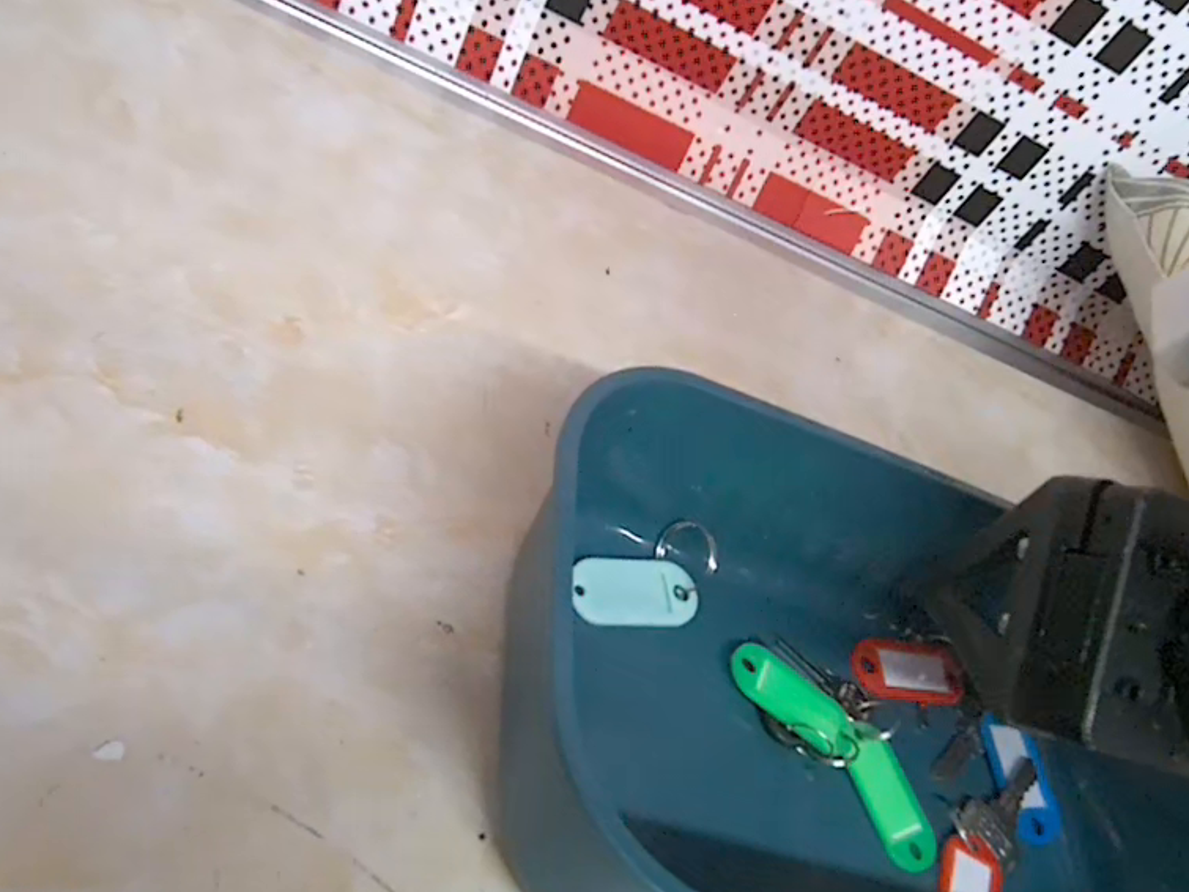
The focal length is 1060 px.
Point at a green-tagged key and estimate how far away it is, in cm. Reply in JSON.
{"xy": [778, 691], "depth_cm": 35.7}
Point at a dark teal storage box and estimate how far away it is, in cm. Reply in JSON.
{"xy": [799, 500], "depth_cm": 36.9}
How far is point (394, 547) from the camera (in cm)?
33.1
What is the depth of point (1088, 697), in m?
0.267
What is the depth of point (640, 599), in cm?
35.7
